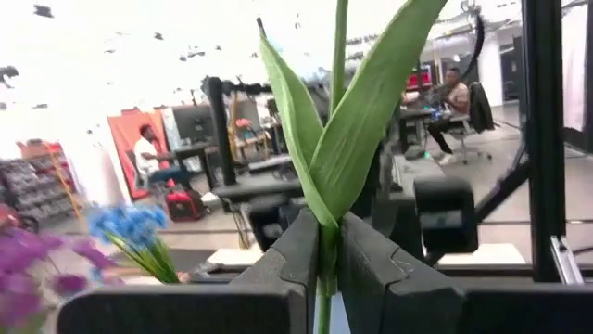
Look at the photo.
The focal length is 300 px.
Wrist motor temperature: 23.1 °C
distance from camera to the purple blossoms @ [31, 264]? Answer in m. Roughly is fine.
The range from the camera to the purple blossoms @ [31, 264] is 0.3 m.
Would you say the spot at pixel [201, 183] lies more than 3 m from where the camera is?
yes
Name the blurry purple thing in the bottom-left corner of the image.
purple flowers
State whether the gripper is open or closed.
The gripper is closed around something thin.
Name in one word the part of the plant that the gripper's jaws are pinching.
Stem
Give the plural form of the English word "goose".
geese
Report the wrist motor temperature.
The wrist motor temperature is 23.1 °C.
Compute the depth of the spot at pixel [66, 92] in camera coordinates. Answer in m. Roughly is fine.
The spot at pixel [66, 92] sits 4.4 m from the camera.
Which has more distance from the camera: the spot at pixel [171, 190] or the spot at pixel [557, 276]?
Between the spot at pixel [171, 190] and the spot at pixel [557, 276], the one that lies farther from the camera is the spot at pixel [171, 190].
